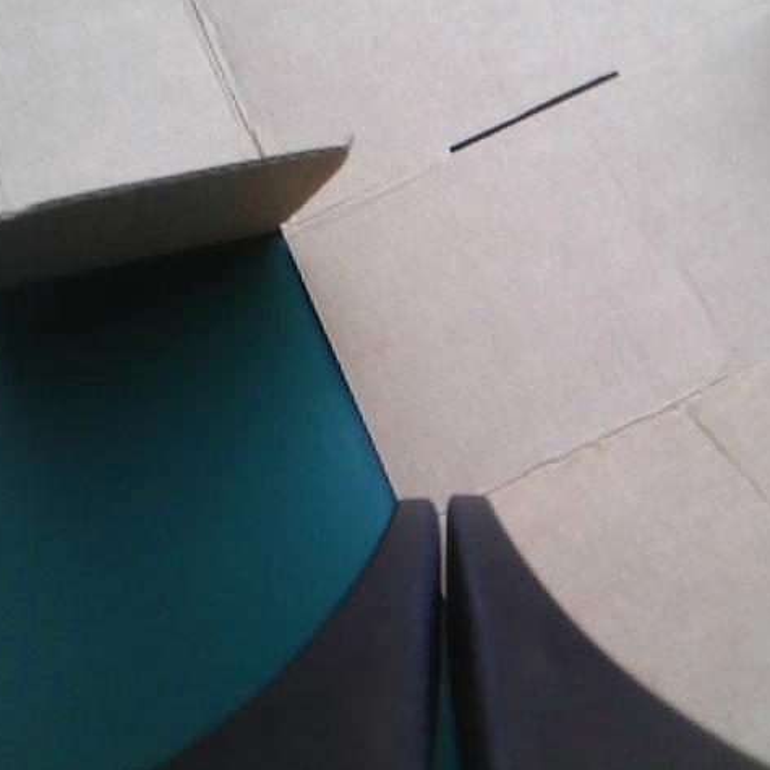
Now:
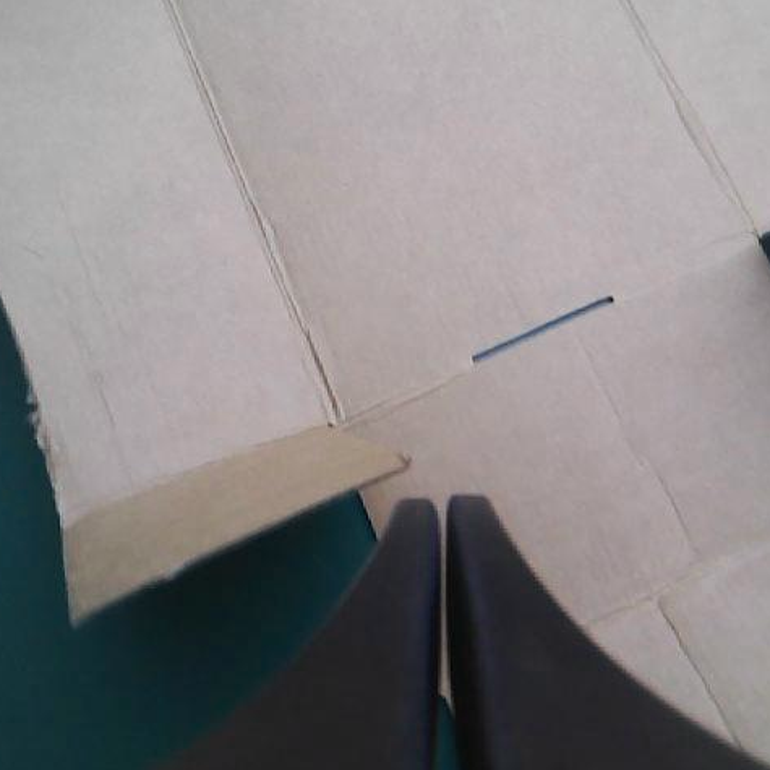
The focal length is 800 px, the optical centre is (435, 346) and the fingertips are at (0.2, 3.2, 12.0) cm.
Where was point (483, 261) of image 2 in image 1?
[463, 45]
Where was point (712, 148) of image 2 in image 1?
out of view
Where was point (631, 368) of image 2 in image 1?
[642, 146]
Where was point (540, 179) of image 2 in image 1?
out of view
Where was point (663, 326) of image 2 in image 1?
[680, 98]
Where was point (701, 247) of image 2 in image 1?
[720, 13]
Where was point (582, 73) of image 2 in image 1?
out of view
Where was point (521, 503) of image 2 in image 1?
[511, 304]
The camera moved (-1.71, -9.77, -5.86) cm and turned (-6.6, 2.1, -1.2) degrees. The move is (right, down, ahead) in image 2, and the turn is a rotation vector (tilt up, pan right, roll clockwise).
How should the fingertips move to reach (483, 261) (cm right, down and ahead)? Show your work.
In image 1: (463, 45)
Lens distortion: small
Without the rotation = (463, 45) rotated by (6.6, -2.1, 1.2) degrees = (442, -65)
Disparity in y = -65 - 261 = -326 px
Pixels from centre = -65 - 346 = -411 px
Depth = (focal length * move down - pixels from centre * move ahead) / disparity = (800 * (-9.77) - (-411) * (-5.86)) / (-326) = (-7816 - 2408.46) / (-326) = -10224.46 / (-326) = 31.4 cm
Right of the camera = (x - centre x) * depth / focal length = (483 - 435) * 31.4 / 800 = 1.9 cm
Down from the camera = (y - centre y) * depth / focal length = (261 - 346) * 31.4 / 800 = -3.3 cm
From the fingertips = (right, down, depth) - fingertips = (1.9, -3.3, 31.4) - (0.2, 3.2, 12.0) = (1.7, -6.5, 19.4) cm
Between the fingers? no
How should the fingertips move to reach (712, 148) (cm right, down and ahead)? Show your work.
In image 1: out of view, so can't triangulate
Depth by eye ~ 31.9 cm
Right of the camera ~ 10.9 cm
Down from the camera ~ -7.8 cm
From the fingertips = (right, down, depth) - fingertips = (10.9, -7.8, 31.9) - (0.2, 3.2, 12.0) = (10.7, -11.0, 19.9) cm
Between the fingers? no
